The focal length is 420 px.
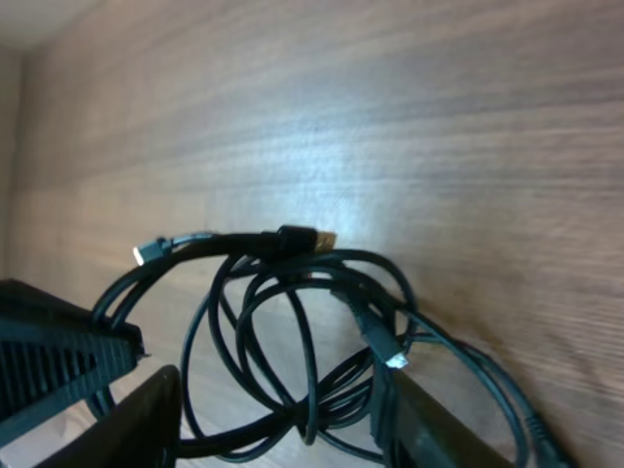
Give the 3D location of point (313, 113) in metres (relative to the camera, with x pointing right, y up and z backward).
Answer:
(0.001, 0.098, -0.346)

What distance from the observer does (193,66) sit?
44.9 cm

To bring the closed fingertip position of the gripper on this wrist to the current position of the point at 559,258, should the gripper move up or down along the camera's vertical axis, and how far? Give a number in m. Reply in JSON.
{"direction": "up", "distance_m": 0.022}

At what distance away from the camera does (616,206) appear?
225 mm

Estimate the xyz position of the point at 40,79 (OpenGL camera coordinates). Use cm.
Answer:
(-49.3, 28.0, -72.7)

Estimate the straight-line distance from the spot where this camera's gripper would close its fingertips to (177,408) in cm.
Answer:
2.3

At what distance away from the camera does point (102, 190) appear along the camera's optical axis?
0.560 m

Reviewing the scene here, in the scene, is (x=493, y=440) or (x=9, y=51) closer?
(x=493, y=440)

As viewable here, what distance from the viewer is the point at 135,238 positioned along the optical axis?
49.9 cm

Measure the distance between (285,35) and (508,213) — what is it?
0.244 m

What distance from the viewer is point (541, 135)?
0.809 feet

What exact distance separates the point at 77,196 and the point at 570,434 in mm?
635

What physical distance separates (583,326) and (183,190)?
0.367 meters

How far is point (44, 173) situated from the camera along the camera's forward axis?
688 mm

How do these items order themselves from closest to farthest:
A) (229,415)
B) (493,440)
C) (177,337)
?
(493,440) < (229,415) < (177,337)

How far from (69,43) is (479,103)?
675mm

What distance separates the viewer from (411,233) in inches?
11.40

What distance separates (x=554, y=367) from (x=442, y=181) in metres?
0.124

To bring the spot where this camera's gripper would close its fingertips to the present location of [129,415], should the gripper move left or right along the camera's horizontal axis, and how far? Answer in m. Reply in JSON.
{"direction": "left", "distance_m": 0.023}

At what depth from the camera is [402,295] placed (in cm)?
28.7

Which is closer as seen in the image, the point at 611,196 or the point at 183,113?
the point at 611,196

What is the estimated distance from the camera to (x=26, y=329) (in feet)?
0.512

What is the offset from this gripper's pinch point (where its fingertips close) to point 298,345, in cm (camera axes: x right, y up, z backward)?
(-0.5, -5.5, -24.6)

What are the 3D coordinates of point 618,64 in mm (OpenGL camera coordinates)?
(158, 88, -227)

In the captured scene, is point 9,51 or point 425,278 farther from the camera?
point 9,51

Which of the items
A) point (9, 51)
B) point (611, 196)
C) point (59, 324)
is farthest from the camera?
point (9, 51)

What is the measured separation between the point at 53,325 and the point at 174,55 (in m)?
0.400
